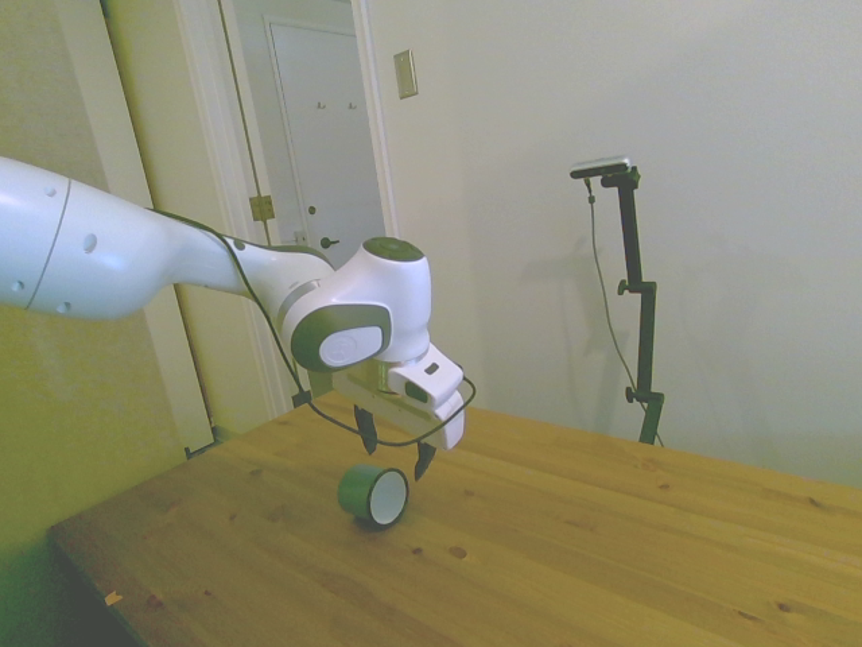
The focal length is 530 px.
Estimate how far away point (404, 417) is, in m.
0.69
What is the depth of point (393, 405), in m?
0.69
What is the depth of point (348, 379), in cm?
72.7
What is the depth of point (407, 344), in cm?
61.9
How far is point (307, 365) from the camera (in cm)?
56.2
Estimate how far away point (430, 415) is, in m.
0.66
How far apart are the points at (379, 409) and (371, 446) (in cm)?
9.8
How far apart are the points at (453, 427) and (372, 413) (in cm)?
15.0
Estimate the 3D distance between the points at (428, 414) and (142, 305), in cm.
34.4
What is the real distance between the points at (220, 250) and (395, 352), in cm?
21.9
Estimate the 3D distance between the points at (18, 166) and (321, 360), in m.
0.29
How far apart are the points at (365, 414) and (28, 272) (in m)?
0.45
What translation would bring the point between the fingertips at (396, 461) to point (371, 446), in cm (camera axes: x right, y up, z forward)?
-3.8, 2.0, 0.5
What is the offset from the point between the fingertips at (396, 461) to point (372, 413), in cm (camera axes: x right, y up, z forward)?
-3.3, 7.5, -2.4
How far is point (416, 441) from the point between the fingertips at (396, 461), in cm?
8.8
